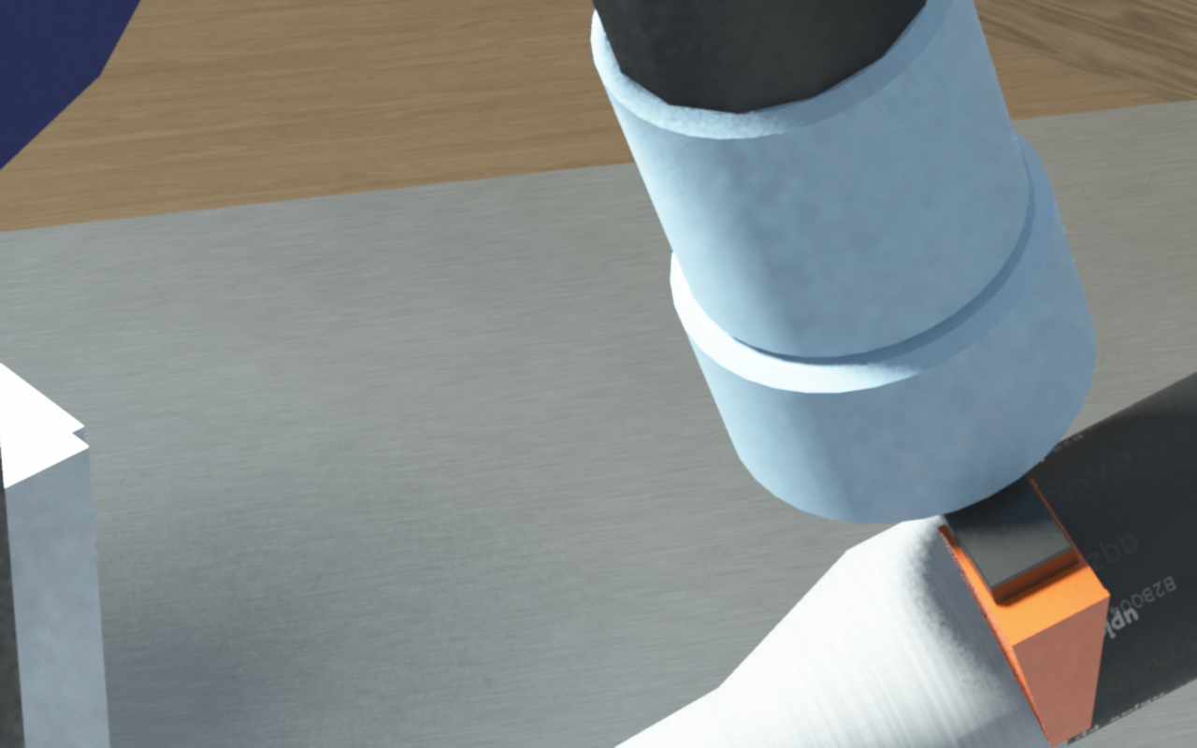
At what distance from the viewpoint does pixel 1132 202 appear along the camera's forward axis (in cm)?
143.4

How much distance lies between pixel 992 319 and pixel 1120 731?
444 mm

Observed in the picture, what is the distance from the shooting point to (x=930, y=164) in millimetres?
755

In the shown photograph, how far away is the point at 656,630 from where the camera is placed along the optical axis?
1240 mm

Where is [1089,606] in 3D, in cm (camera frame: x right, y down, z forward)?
(9.6, 4.5, 80.0)

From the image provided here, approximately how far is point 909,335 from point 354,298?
0.615m

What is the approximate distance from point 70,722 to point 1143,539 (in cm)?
23.5

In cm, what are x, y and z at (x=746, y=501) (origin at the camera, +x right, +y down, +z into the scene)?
(4.7, 4.0, 129.2)

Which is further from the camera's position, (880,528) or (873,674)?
(880,528)

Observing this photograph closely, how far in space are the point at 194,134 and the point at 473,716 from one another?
1.923 meters

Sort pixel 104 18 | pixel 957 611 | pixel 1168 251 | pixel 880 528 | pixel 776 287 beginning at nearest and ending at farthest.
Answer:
pixel 104 18 → pixel 776 287 → pixel 957 611 → pixel 880 528 → pixel 1168 251

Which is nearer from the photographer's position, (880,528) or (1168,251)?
(880,528)

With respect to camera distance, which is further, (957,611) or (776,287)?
(957,611)

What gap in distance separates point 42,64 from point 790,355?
461 mm

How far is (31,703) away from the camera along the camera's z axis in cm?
78.7

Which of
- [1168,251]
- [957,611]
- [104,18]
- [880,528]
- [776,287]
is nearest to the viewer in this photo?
[104,18]

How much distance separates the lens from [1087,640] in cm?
82.0

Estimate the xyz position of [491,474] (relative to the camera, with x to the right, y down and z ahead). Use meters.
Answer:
(-0.034, 0.032, 1.301)

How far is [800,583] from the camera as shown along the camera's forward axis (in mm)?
1259

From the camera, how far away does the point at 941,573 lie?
87.9 centimetres

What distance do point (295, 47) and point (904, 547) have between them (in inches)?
92.26

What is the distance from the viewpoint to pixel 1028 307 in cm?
79.0

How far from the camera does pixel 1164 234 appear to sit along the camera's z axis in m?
1.418
